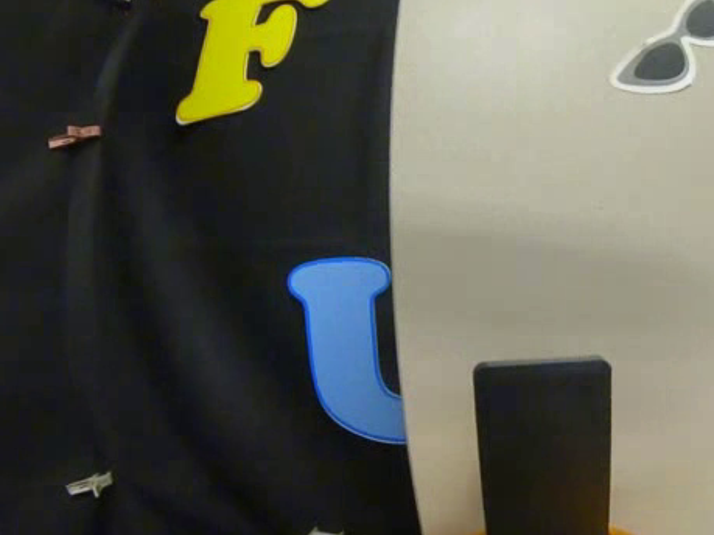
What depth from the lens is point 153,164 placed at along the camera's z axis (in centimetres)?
84.4

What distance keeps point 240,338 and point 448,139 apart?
663mm

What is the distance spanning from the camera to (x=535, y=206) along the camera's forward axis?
0.460 feet

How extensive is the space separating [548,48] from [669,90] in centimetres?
4.2

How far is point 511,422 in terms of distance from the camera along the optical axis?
108mm

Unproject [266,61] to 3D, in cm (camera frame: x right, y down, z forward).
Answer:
(-17.9, -38.3, 78.4)

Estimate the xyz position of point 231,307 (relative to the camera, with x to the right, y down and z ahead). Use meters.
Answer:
(-0.196, 0.062, 0.764)

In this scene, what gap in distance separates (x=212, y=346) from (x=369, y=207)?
336 mm

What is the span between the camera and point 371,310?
0.686 meters

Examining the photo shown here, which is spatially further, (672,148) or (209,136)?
(209,136)

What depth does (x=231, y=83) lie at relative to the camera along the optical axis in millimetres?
805

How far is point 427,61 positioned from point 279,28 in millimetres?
766

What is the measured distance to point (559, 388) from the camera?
0.107m

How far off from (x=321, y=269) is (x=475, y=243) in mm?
577

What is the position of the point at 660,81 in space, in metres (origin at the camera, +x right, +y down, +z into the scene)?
(0.088, -0.071, 0.131)

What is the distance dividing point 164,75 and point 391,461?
865 millimetres

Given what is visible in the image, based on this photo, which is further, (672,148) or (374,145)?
(374,145)

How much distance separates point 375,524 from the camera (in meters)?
0.683

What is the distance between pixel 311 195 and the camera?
0.727 meters

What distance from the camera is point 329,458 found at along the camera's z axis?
70.4 centimetres

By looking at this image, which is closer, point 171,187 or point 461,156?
point 461,156
